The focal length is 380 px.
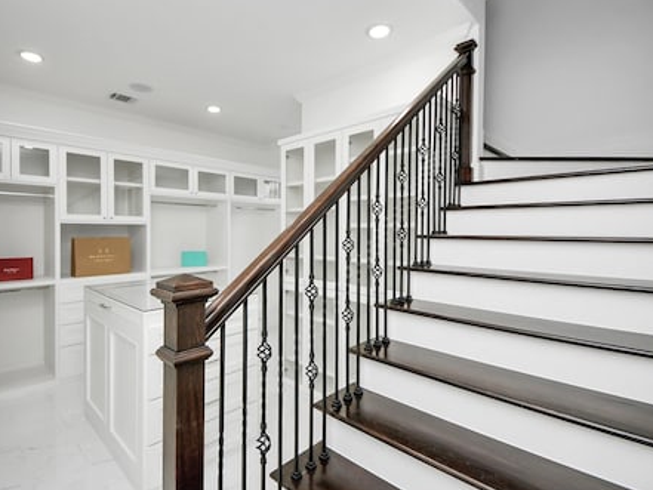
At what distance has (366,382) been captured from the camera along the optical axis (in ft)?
5.61

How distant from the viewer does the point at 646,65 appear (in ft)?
9.80

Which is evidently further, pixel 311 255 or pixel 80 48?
pixel 80 48

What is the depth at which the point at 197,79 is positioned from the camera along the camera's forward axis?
3175mm

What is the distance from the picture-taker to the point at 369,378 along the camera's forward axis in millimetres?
1697

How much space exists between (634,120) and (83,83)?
459cm

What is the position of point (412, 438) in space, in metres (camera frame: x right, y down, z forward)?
(0.28, 0.66, 1.36)

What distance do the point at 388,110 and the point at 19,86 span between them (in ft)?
11.1

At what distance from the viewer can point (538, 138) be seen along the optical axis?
341 centimetres

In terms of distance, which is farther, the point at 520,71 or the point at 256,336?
the point at 520,71

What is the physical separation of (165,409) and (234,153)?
4738 millimetres

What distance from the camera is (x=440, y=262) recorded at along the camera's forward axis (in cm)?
216

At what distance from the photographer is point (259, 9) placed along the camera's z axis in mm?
2241

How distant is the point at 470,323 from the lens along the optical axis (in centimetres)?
158

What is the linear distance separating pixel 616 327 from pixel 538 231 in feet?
2.10

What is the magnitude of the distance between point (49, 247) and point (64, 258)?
0.24m

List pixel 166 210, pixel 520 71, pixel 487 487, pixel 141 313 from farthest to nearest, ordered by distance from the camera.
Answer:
pixel 166 210, pixel 520 71, pixel 141 313, pixel 487 487

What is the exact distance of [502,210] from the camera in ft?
6.98

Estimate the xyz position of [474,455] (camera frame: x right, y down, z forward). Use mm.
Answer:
(464, 670, 1289)

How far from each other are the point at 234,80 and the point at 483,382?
9.92ft

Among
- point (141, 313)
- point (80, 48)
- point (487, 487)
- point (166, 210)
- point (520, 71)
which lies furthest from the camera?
point (166, 210)

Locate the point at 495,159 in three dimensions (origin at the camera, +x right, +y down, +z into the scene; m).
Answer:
(1.23, -0.64, 2.88)

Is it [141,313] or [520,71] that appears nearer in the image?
[141,313]
